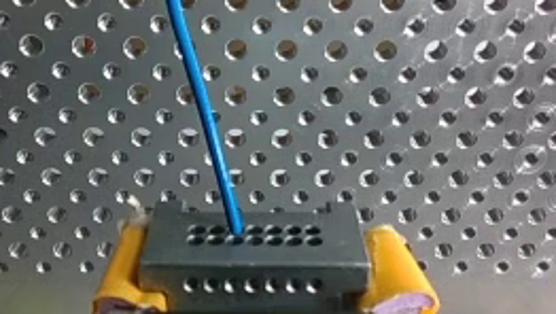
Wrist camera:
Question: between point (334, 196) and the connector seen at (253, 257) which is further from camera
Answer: Point (334, 196)

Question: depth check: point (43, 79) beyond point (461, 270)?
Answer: No

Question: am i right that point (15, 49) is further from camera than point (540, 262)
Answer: No

